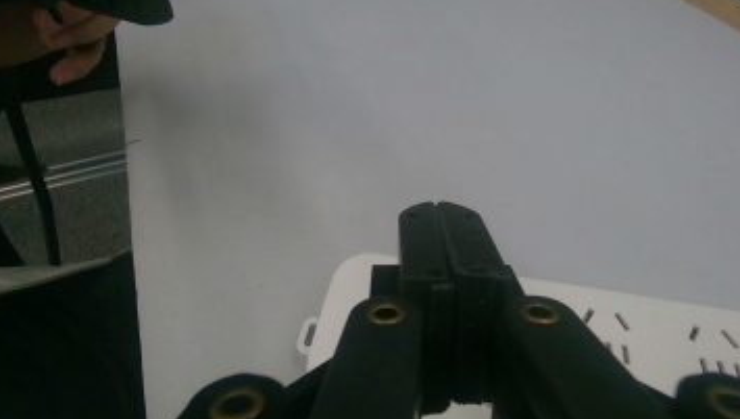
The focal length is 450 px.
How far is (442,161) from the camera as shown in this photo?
28.8cm

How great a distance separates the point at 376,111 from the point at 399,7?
0.156 metres

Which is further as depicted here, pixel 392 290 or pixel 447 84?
pixel 447 84

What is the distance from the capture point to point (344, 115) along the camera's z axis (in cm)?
31.8

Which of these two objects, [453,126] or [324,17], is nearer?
[453,126]

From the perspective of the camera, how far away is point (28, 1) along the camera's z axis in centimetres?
19.1

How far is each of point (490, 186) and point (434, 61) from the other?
0.138 m

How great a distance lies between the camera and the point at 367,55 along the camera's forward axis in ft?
1.204

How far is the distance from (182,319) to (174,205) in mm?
77

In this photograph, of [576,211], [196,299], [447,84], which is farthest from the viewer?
[447,84]

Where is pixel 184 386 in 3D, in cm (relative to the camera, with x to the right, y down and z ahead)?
(-8.0, 7.7, 19.9)

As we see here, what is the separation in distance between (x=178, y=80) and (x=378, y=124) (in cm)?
15.9

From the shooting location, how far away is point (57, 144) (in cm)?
138.0

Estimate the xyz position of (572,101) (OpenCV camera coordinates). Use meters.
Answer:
(0.149, -0.080, 0.328)

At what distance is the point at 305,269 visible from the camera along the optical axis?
237 millimetres

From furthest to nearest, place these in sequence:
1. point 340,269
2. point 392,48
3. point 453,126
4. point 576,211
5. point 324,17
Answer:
point 324,17 → point 392,48 → point 453,126 → point 576,211 → point 340,269

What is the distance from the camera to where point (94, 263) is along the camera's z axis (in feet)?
1.132

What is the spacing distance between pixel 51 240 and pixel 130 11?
0.424 metres

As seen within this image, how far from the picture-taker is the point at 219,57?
36.6cm

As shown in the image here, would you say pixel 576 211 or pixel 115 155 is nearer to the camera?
pixel 576 211

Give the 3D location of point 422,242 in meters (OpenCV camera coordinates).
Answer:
(0.010, 0.006, 0.083)

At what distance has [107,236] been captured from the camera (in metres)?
1.158

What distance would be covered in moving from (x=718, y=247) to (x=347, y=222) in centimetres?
20.7
